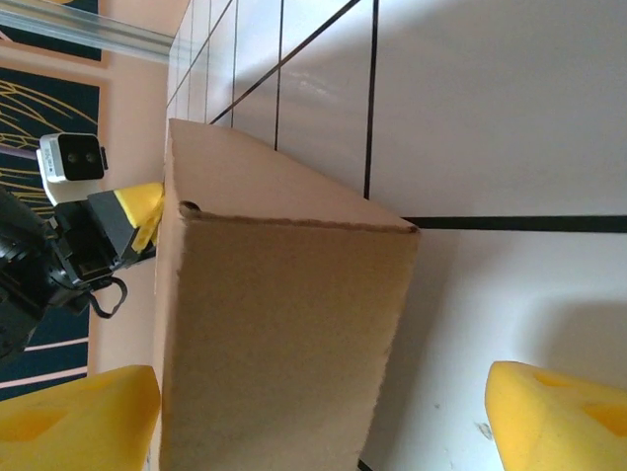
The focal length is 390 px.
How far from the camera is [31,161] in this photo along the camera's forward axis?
65.2cm

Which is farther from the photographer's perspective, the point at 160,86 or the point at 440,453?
the point at 160,86

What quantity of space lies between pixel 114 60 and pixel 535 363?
81.6 centimetres

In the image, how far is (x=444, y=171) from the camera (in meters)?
0.126

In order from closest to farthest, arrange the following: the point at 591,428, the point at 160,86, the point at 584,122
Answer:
1. the point at 591,428
2. the point at 584,122
3. the point at 160,86

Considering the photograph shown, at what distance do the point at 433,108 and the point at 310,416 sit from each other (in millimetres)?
105

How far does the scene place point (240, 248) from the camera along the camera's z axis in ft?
0.268

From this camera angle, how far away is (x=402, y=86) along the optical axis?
0.145 meters

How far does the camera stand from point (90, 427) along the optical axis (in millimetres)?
68

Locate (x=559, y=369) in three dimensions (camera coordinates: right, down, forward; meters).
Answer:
(0.059, 0.032, 0.092)

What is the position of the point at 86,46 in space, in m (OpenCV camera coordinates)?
(-0.399, -0.331, 0.683)

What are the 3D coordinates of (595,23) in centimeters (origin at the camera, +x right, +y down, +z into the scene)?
(6.4, -4.8, 8.8)

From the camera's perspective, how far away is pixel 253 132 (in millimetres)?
288

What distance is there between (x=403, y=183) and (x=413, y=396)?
0.248ft

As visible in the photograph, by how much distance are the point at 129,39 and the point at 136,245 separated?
550 mm

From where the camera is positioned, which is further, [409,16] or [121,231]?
[121,231]

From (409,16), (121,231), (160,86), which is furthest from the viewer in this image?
(160,86)

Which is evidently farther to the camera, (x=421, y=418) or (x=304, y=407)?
(x=421, y=418)

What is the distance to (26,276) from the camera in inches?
14.32

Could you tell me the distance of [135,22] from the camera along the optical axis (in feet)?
2.191

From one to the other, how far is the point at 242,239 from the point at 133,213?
257mm

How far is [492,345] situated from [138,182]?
72.6 centimetres

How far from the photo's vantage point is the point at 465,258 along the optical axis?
11.7cm
